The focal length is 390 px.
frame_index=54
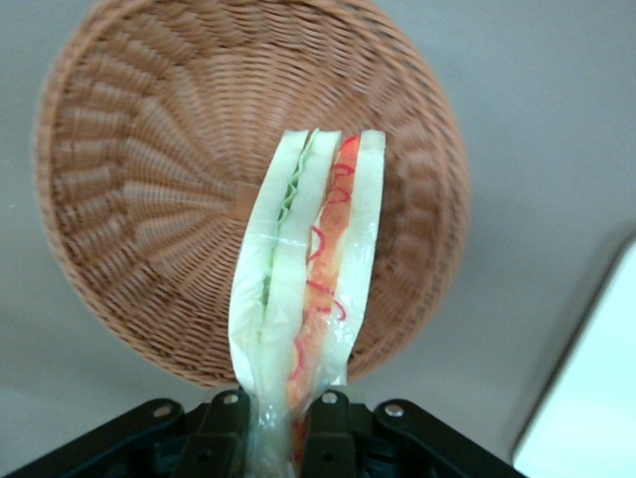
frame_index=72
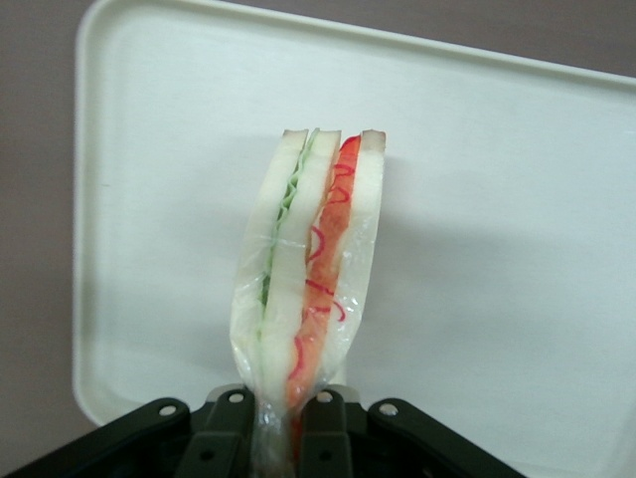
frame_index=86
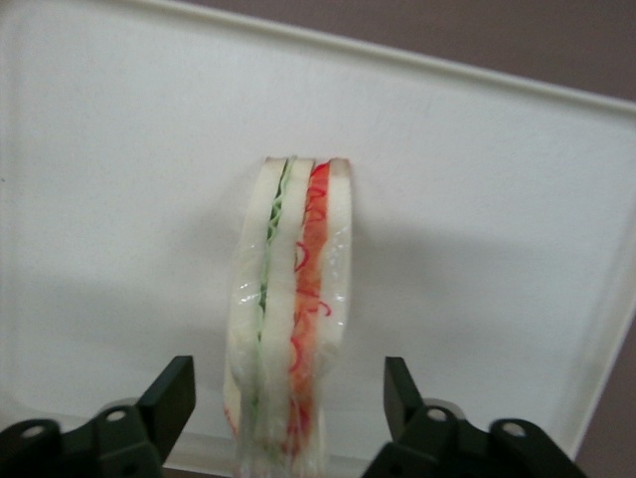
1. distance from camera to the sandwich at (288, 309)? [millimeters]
~149 mm
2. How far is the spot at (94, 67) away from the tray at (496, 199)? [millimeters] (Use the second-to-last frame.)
~239 mm
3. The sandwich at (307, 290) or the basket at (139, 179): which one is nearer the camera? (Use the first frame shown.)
the sandwich
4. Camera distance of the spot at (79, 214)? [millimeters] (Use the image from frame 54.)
~284 mm
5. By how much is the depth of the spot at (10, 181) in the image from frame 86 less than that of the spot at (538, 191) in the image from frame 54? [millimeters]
71 mm
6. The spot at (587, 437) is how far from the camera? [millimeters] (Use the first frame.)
~342 mm
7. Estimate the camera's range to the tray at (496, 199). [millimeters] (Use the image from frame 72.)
~224 mm
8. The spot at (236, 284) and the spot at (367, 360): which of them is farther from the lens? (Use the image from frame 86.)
the spot at (367, 360)
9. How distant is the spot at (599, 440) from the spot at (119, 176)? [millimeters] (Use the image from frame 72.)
~356 mm
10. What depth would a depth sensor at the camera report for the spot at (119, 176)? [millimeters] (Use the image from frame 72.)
~225 mm
